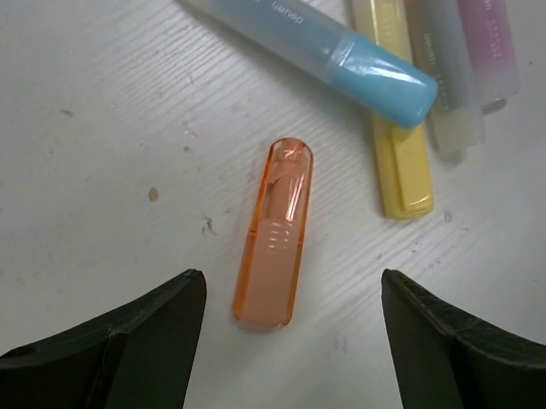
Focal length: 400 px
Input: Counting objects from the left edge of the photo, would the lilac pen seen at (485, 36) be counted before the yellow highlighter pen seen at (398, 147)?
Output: no
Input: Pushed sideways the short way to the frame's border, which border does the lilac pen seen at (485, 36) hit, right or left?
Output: right
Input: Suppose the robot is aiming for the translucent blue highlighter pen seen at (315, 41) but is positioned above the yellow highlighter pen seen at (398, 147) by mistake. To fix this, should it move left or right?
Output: left
